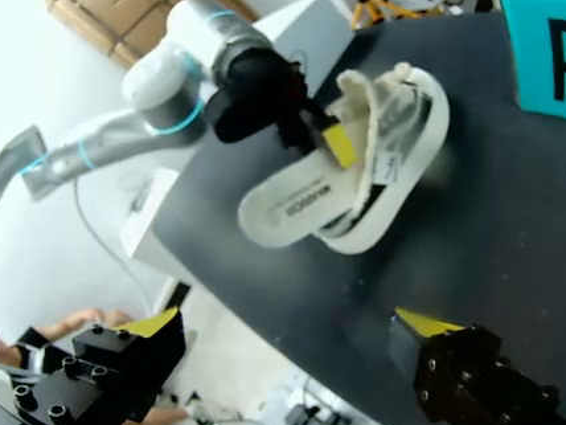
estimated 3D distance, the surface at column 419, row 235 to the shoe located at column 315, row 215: 109 mm
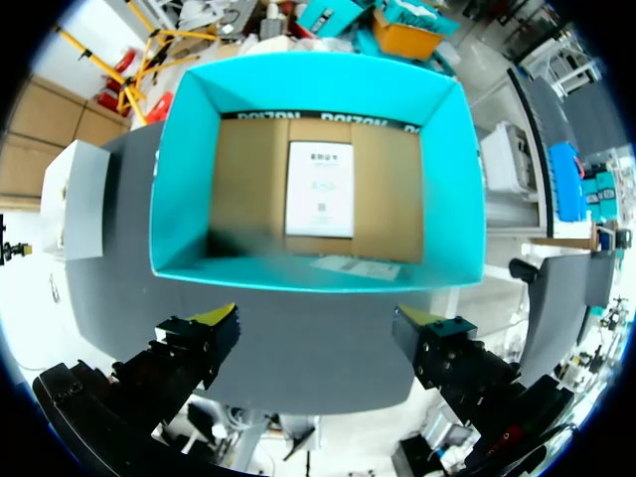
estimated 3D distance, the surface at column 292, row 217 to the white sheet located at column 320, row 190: 64 mm
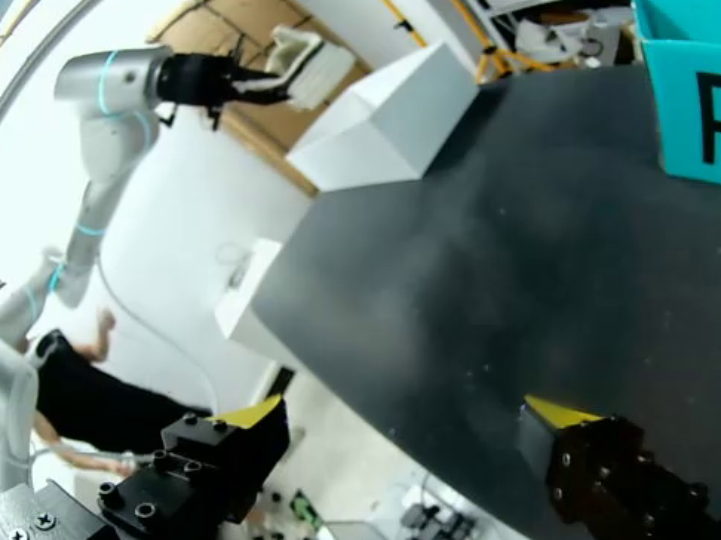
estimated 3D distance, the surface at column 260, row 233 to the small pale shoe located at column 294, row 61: 1327 mm
